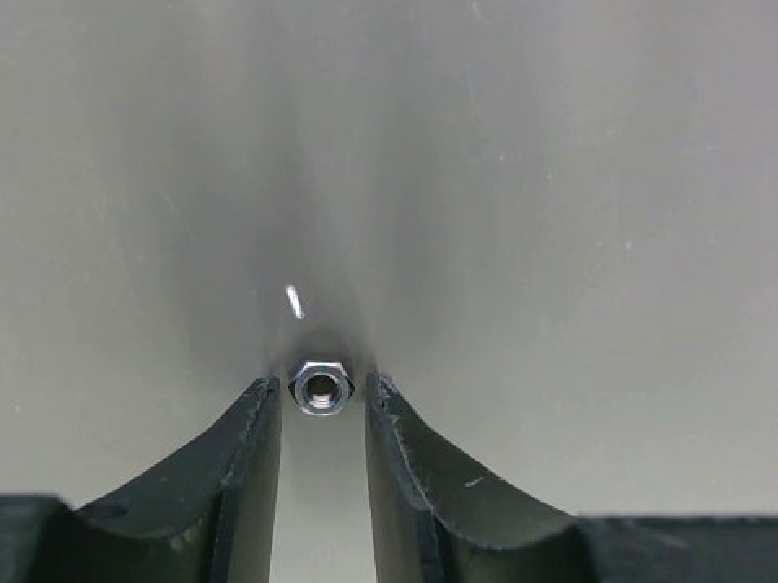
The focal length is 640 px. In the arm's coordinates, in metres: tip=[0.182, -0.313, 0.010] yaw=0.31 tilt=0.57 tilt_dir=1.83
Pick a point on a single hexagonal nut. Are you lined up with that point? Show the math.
Single hexagonal nut: at (323, 386)
Going straight down, the gripper lands at: (320, 390)
Offset right in the picture ~ 0.001 m
Offset up in the picture ~ 0.001 m
Picture right, in the arm's axes = (cos(yaw), sin(yaw)) = (cos(0.31), sin(0.31)) = (0.952, 0.305)
Picture up, in the arm's axes = (-sin(yaw), cos(yaw)) = (-0.305, 0.952)
Move = offset right * picture right + offset up * picture up = 0.001 * (0.952, 0.305) + 0.001 * (-0.305, 0.952) = (0.001, 0.001) m
Goal = tip + move = (0.182, -0.313) + (0.001, 0.001) = (0.183, -0.312) m
Length of the move = sqrt(0.001**2 + 0.001**2) = 0.001 m
Lined up (within 0.02 m)? 0.001 < 0.02, so yes
